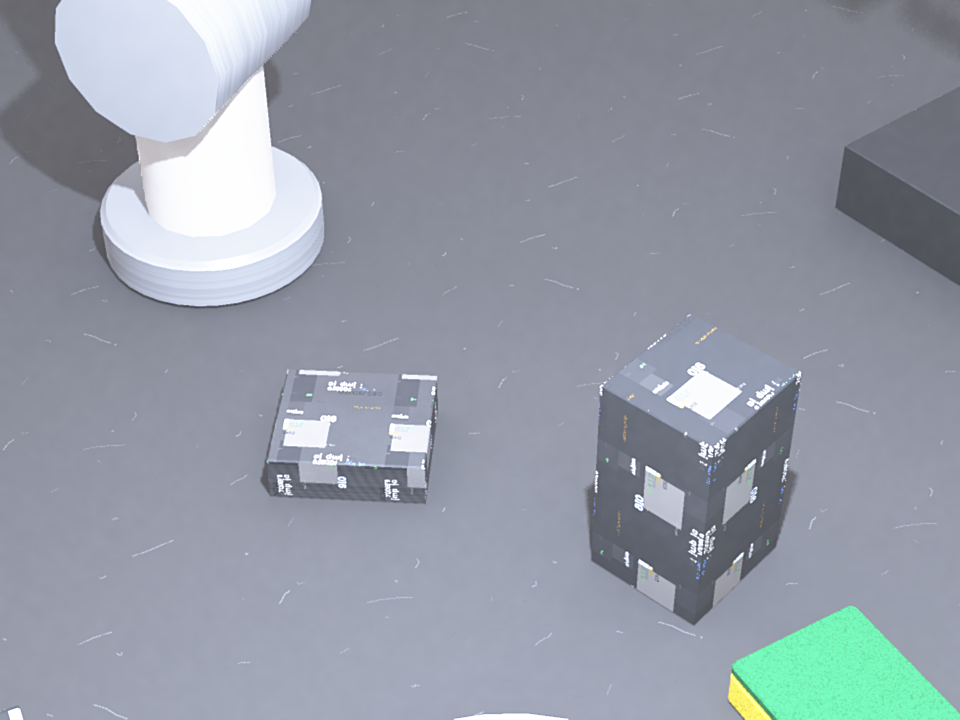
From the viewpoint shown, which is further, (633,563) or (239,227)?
(239,227)

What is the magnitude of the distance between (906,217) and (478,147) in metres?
0.291

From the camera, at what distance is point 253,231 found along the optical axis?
3.615 ft

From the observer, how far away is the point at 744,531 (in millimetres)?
905

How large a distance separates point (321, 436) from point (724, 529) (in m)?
0.229

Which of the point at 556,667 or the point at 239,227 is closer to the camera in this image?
the point at 556,667

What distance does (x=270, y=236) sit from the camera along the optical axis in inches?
43.22

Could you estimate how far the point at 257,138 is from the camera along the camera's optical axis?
3.536ft

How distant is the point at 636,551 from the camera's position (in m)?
0.911

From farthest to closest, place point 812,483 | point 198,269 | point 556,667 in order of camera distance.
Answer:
point 198,269 → point 812,483 → point 556,667

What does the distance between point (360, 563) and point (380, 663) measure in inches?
2.67

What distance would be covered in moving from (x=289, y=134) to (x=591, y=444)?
1.193 ft

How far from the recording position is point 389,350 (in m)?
1.071

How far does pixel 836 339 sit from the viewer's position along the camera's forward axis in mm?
1076

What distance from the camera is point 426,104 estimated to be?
1269mm

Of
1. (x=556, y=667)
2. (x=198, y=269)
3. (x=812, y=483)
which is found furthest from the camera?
(x=198, y=269)

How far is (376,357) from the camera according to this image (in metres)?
1.067

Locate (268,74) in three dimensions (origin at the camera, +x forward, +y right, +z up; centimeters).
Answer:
(130.0, -15.2, 20.5)

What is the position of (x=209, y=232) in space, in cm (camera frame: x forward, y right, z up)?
(109.7, -16.4, 7.7)

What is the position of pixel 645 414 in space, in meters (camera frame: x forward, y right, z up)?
(0.850, 0.078, -0.026)

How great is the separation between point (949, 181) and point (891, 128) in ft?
0.208

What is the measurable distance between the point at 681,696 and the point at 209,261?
0.397 m
